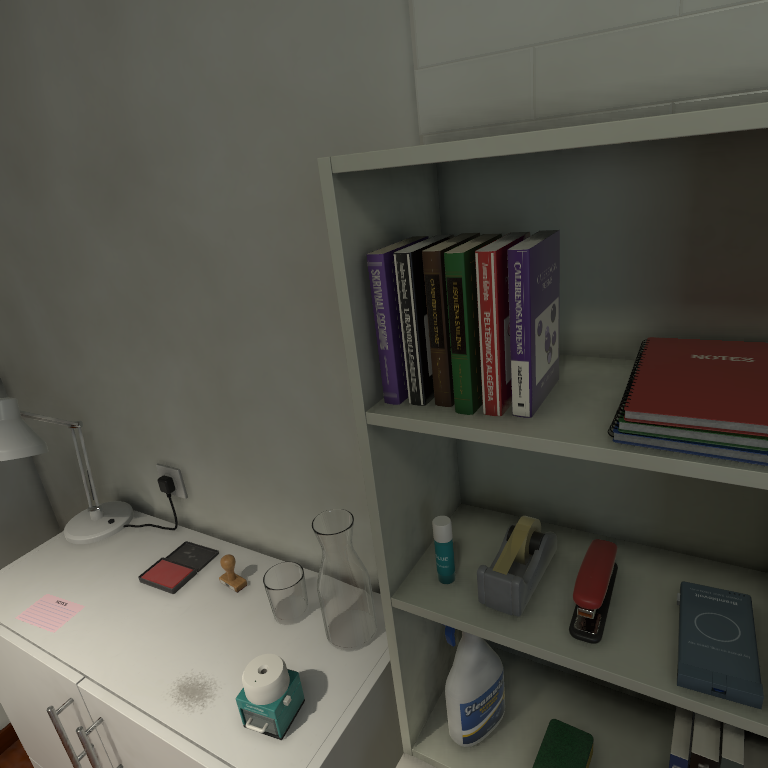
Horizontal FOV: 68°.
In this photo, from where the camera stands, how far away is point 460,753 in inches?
34.23

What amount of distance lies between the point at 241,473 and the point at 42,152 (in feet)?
2.616

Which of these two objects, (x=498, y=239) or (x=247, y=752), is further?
(x=247, y=752)

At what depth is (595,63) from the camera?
62.6cm

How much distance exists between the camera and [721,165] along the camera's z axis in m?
0.597

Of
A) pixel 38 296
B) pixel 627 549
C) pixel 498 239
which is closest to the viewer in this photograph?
pixel 498 239

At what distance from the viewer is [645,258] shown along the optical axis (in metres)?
0.668

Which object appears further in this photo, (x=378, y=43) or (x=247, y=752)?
(x=247, y=752)

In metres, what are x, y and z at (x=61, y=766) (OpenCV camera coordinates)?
(-0.760, 0.902, 1.336)

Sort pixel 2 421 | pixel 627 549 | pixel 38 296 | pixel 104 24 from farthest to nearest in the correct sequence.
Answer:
1. pixel 38 296
2. pixel 2 421
3. pixel 104 24
4. pixel 627 549

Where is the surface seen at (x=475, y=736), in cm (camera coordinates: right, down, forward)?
(14.0, 54.0, 86.7)

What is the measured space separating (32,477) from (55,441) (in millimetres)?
241

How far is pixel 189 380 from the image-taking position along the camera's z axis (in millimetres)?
1232

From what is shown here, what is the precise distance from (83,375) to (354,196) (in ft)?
3.735

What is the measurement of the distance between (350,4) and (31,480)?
1718mm

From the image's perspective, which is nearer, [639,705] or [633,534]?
[633,534]

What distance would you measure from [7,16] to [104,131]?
0.299m

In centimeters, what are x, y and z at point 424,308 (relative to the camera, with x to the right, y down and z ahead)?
(4.5, -8.5, 63.4)

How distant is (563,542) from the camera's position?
2.736ft

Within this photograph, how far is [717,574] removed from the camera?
0.742 m

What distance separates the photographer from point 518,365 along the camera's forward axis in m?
0.586

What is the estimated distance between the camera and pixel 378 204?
2.111 feet

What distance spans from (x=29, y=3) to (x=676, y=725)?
5.020ft
